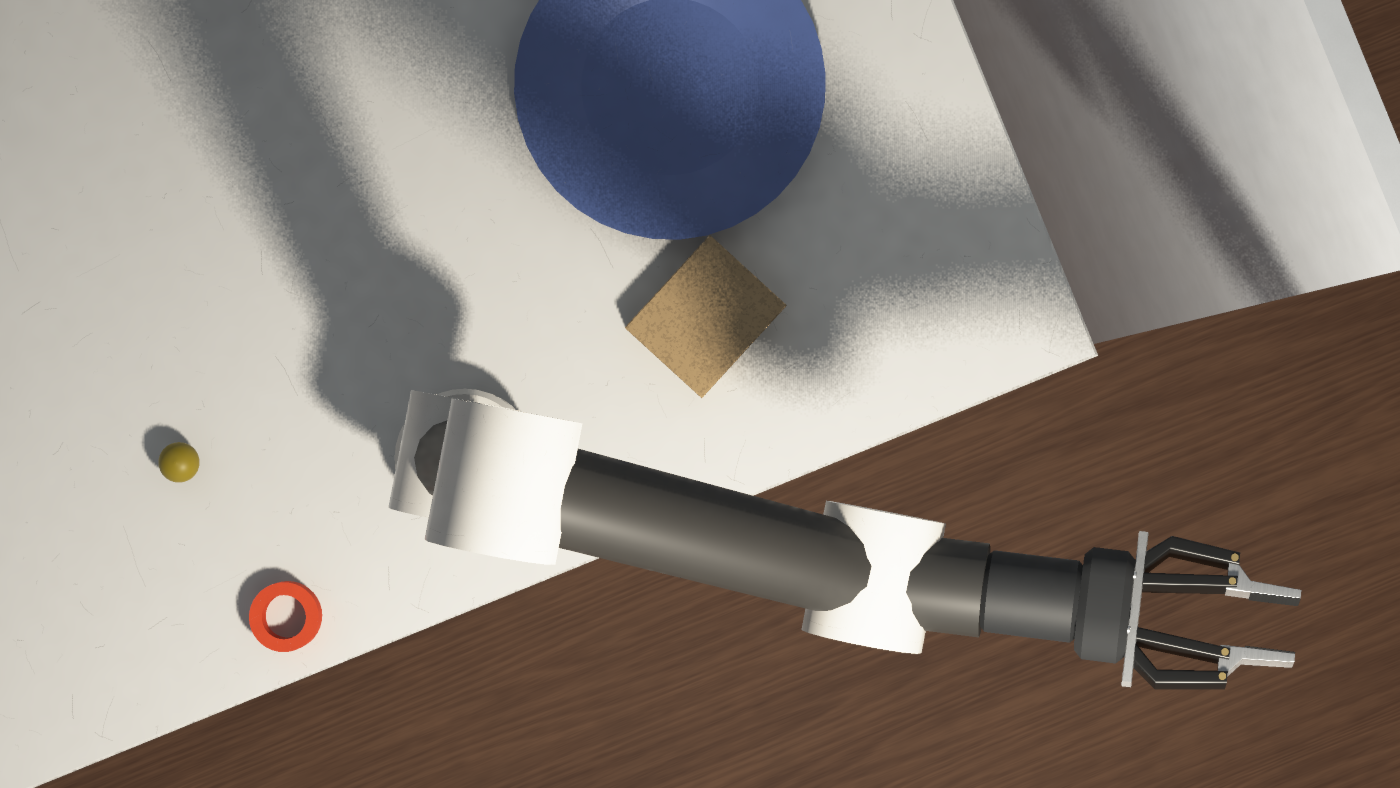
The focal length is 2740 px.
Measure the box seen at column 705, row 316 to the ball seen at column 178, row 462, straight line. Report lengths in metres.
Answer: 0.40
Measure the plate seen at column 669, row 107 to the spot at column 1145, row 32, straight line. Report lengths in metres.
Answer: 0.36
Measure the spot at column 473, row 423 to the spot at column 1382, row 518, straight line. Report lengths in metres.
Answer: 1.65
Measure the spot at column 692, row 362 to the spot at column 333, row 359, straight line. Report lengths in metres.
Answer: 0.26
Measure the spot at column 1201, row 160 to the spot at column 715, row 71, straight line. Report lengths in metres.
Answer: 0.37
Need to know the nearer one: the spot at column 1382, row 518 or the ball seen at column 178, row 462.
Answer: ball seen at column 178, row 462
